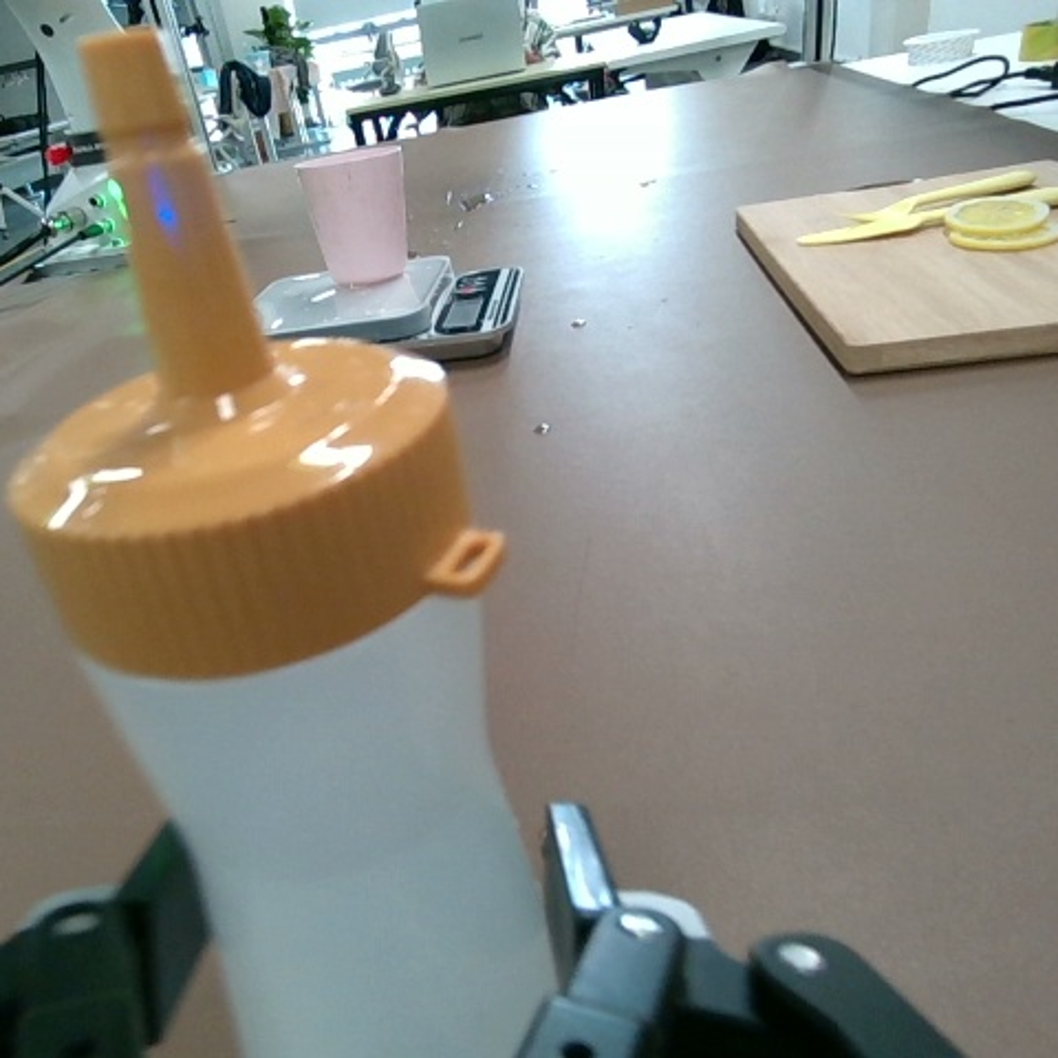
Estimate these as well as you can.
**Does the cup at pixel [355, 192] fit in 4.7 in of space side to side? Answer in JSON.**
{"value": true}

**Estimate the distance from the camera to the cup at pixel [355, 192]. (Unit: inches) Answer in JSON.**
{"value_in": 22.5}

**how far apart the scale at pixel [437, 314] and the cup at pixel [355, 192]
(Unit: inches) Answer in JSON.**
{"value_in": 3.8}

